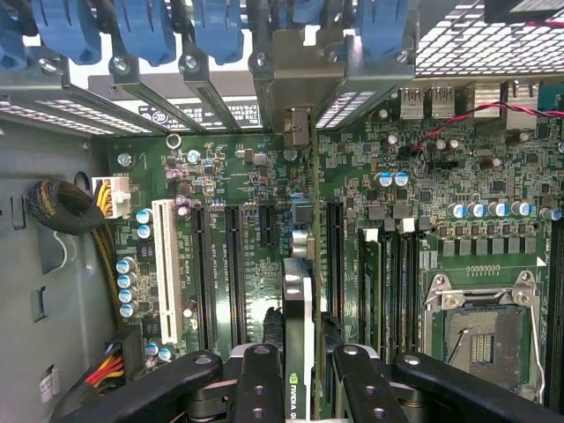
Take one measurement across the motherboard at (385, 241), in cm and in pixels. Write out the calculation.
Real size ≈ 26.4 cm
Edges: (132, 215), (550, 259)
Size in pixels = √((550 − 132)² + (259 − 215)²) = 420 px
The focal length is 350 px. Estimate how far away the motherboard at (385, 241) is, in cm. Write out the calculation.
Depth = focal length × real size ÷ size in pixels = 350 × 26.4 ÷ 420 = 22.0 cm
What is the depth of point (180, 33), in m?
0.095
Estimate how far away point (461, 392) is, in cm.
8.6
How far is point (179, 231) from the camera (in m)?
0.212
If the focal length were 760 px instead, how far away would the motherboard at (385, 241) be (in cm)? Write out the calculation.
Depth = focal length × real size ÷ size in pixels = 760 × 26.4 ÷ 420 = 47.8 cm
